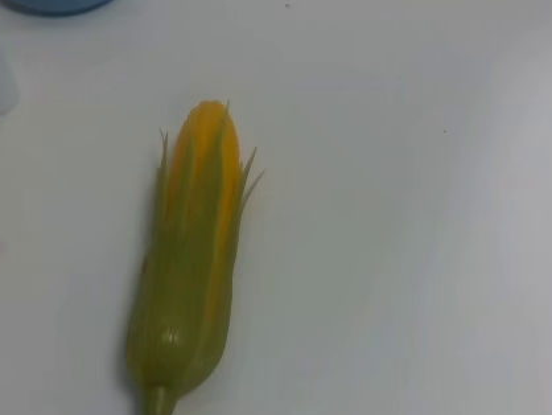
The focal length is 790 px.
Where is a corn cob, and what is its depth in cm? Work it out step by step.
Pixel: (188, 276)
Endpoints: (143, 255), (233, 271)
Span in pixels = √((233 - 143)² + (271 - 255)²) = 91 px
Physical span ≈ 4.6 cm
Depth = focal length × physical span / span in pixels = 790 × 4.6 / 91 = 39.9 cm
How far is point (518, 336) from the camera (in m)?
0.413
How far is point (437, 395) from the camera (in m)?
0.392
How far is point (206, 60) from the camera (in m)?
0.541
